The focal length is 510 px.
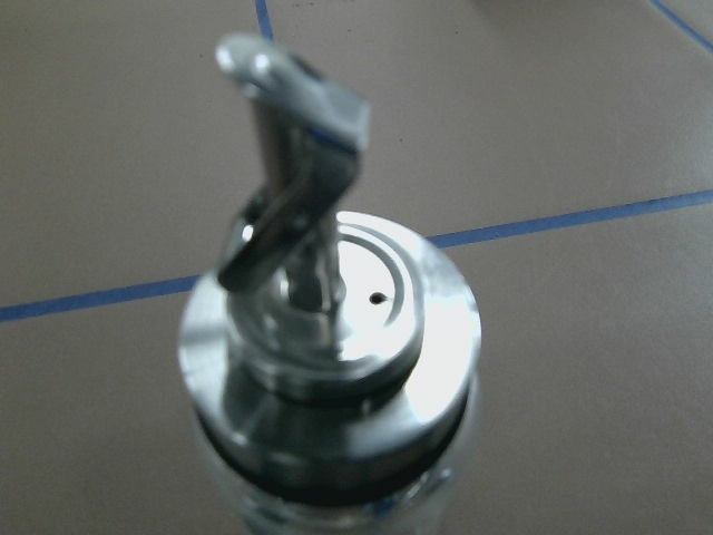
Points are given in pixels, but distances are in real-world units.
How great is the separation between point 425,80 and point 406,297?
1.095ft

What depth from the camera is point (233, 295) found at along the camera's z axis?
5.61 inches

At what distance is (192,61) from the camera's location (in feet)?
1.449

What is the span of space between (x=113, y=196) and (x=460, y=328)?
0.894 ft

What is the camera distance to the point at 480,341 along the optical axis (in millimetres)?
277

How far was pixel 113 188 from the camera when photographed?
1.128ft

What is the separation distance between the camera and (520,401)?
256 mm

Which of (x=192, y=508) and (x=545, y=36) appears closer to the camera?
(x=192, y=508)

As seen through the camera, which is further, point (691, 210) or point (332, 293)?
point (691, 210)

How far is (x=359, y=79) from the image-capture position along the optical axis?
0.431 m

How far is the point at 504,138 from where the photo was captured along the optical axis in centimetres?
38.6

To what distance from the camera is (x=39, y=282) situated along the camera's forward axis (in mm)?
294

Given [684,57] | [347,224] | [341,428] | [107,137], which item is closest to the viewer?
[341,428]

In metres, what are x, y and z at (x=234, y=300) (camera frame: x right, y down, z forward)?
(-0.035, 0.010, 0.146)

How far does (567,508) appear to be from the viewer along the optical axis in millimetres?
226

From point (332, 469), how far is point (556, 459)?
0.147m

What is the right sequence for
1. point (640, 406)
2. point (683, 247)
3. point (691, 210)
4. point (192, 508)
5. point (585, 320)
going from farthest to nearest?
point (691, 210), point (683, 247), point (585, 320), point (640, 406), point (192, 508)

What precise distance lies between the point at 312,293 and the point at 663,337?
0.234 metres

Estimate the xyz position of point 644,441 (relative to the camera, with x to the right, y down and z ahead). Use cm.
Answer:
(13.7, 8.4, 24.5)

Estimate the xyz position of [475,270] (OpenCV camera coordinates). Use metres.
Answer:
(0.070, 0.003, 0.307)

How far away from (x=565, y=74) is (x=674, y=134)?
103mm

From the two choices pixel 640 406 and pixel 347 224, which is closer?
pixel 347 224

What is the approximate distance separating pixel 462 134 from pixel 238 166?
16.7 cm
